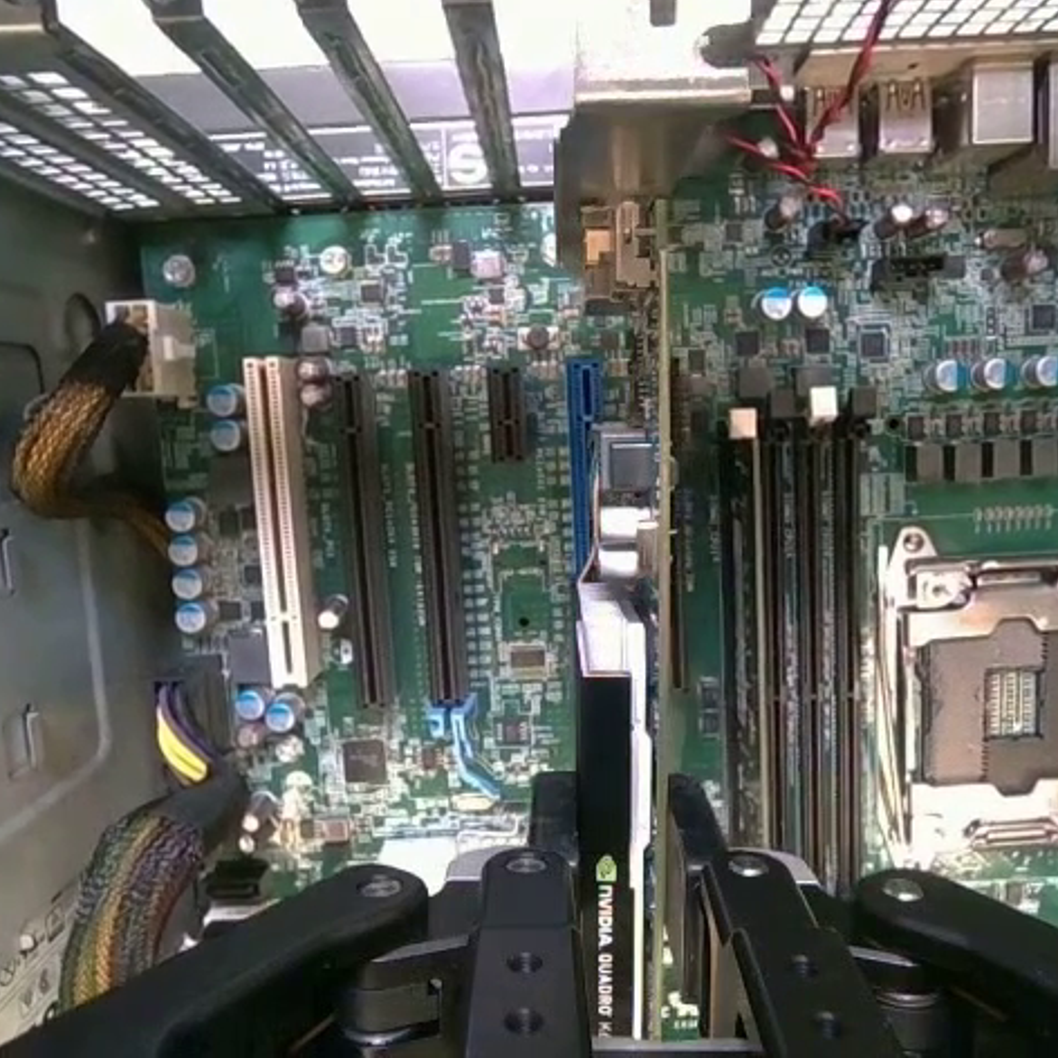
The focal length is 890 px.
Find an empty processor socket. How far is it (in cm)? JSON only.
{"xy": [1007, 700], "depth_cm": 24.6}
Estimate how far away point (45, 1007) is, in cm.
19.2
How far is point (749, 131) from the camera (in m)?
0.218
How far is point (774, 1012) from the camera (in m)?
0.079
